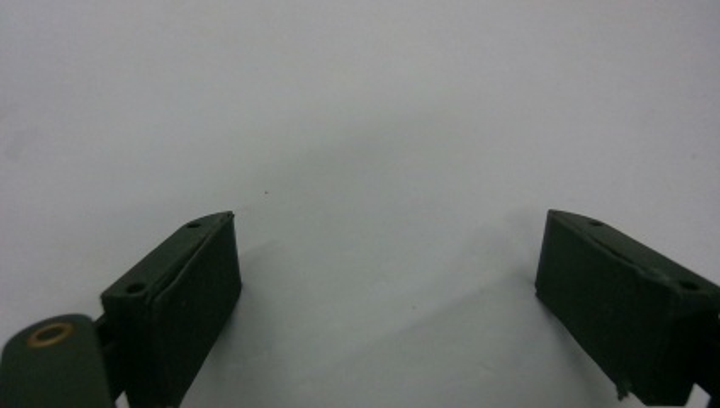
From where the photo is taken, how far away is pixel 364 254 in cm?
10.3

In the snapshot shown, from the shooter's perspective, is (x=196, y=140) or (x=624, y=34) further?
(x=624, y=34)

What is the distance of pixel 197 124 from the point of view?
124mm

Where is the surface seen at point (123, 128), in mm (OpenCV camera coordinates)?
(-79, -25, 122)

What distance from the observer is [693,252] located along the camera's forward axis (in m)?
0.105

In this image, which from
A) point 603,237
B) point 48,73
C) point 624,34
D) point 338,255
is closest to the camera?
point 603,237

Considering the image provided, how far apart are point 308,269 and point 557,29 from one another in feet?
0.485

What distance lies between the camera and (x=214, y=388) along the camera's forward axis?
0.085m

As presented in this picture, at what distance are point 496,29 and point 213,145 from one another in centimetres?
12.5

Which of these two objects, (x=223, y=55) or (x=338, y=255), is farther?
(x=223, y=55)

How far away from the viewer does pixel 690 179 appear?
0.119m

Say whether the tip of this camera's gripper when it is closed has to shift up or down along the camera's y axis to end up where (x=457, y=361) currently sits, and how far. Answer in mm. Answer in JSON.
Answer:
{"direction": "down", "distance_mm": 32}

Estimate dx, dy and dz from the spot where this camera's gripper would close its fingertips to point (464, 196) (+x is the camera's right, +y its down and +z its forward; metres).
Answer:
(0.022, -0.009, 0.001)

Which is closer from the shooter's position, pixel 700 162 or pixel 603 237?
pixel 603 237

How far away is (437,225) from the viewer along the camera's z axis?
10.8cm

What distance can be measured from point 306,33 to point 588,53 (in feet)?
0.382

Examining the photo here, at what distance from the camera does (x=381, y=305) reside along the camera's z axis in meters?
0.096

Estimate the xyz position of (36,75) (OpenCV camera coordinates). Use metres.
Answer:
(-0.117, -0.047, 0.133)

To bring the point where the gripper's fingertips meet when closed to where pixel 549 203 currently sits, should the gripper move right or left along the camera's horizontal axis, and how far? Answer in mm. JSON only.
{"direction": "right", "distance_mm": 48}

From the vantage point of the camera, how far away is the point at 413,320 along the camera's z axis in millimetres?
94

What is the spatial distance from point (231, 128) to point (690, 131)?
161 mm

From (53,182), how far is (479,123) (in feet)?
0.452

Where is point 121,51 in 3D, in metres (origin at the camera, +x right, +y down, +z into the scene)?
(-0.092, -0.059, 0.141)

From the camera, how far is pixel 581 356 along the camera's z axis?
0.091 metres

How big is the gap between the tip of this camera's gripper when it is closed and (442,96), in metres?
0.055

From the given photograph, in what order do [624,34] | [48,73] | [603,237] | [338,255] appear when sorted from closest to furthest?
[603,237] < [338,255] < [48,73] < [624,34]

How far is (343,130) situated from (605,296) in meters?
0.087
